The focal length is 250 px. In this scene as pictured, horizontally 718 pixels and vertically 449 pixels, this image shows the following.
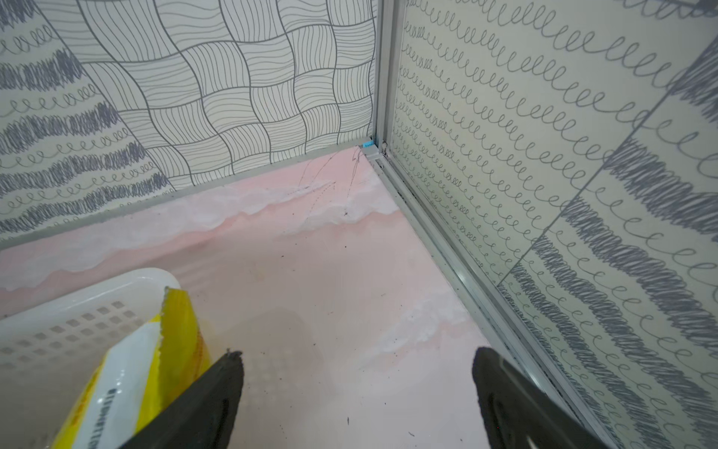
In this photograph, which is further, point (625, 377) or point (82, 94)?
point (82, 94)

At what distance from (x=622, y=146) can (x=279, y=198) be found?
39.1 cm

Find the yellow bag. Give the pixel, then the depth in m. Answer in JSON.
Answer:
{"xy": [155, 358], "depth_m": 0.101}

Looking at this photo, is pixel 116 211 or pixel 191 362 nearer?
pixel 191 362

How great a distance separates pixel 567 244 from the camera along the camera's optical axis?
0.25 meters

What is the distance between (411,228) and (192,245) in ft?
1.04

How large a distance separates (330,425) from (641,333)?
0.28m

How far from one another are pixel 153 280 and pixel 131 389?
0.461 feet

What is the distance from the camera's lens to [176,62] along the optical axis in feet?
1.06

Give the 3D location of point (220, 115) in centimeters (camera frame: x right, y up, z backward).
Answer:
(-20.8, 14.9, -38.7)

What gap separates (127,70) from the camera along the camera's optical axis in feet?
1.01

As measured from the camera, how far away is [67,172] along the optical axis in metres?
0.35

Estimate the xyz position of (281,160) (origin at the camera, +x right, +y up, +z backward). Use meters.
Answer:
(-0.143, 0.106, -0.485)

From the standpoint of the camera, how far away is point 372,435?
0.23 m

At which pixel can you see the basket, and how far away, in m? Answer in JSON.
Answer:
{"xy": [78, 307], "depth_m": 0.197}

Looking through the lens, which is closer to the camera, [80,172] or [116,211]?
[80,172]

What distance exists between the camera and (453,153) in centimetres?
36.3

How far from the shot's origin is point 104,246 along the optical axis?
0.36 metres

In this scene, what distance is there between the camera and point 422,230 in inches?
14.94
